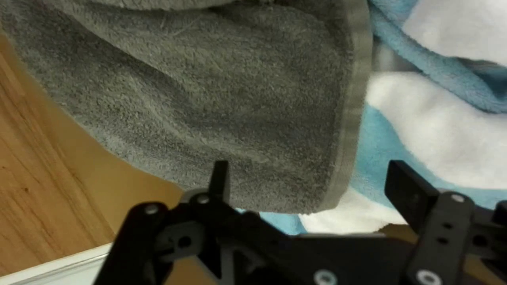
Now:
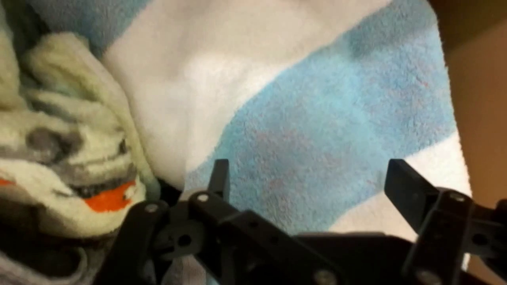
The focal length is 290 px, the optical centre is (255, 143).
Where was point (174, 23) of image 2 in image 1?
out of view
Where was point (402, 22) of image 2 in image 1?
out of view
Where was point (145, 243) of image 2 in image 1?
on the gripper
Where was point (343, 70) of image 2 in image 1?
out of view
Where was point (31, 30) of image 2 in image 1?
out of view
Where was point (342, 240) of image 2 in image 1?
on the gripper
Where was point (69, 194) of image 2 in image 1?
out of view
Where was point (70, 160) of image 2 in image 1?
out of view
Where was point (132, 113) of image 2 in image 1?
out of view
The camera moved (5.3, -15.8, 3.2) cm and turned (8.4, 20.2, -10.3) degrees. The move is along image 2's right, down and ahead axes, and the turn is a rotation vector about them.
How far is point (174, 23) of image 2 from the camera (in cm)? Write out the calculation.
In image 1: out of view, so can't triangulate
Estimated depth ≈ 16.8 cm
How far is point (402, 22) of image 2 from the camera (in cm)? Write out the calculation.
In image 1: out of view, so can't triangulate
Estimated depth ≈ 19.1 cm
